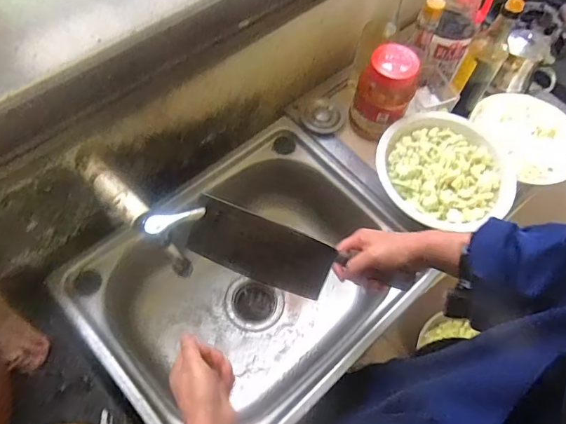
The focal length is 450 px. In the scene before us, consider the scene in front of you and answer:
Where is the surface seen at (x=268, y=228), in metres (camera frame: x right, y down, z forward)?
(-0.018, 0.021, 0.568)

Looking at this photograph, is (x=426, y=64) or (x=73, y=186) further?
(x=426, y=64)

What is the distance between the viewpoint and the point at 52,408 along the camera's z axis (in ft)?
1.992

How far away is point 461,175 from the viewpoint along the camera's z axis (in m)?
0.760

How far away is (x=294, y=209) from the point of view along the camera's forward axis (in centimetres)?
90.6

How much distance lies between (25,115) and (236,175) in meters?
0.396

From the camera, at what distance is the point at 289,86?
0.886 metres

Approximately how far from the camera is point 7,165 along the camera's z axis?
1.697 feet

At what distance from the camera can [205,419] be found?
1.443ft

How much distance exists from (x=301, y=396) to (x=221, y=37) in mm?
515

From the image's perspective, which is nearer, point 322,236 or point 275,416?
point 275,416

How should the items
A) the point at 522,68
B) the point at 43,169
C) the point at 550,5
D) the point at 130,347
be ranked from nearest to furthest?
the point at 43,169
the point at 130,347
the point at 522,68
the point at 550,5

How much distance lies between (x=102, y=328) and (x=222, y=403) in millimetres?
258

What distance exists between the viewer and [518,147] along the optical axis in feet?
2.837

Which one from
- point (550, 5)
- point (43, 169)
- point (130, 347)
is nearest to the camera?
point (43, 169)

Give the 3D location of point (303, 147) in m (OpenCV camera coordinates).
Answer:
(0.038, -0.122, 0.842)

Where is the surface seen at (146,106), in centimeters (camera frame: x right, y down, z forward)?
(-19.4, -15.0, 63.1)

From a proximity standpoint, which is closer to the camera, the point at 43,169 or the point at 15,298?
the point at 43,169

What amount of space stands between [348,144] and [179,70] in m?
0.357

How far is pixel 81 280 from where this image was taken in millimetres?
678

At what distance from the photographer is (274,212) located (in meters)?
0.906

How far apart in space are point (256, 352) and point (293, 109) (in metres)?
0.463

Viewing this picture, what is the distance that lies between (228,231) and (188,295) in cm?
31.2
